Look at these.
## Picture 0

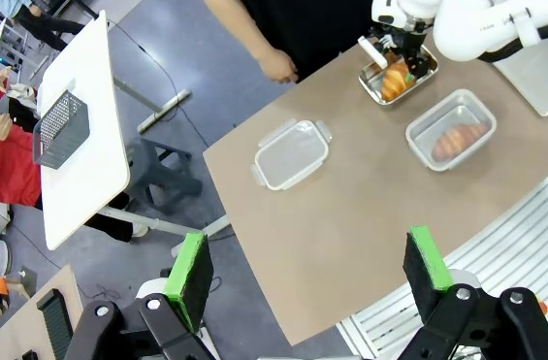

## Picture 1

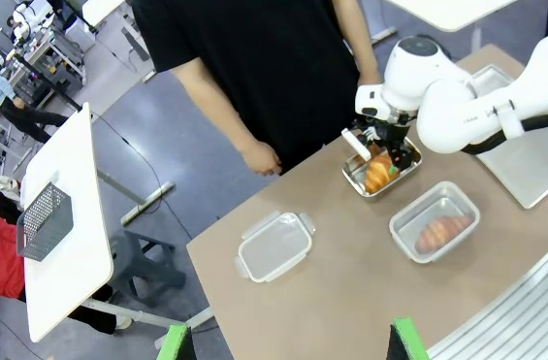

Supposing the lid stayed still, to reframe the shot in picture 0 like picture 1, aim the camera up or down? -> Up
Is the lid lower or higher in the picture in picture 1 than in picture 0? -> Lower
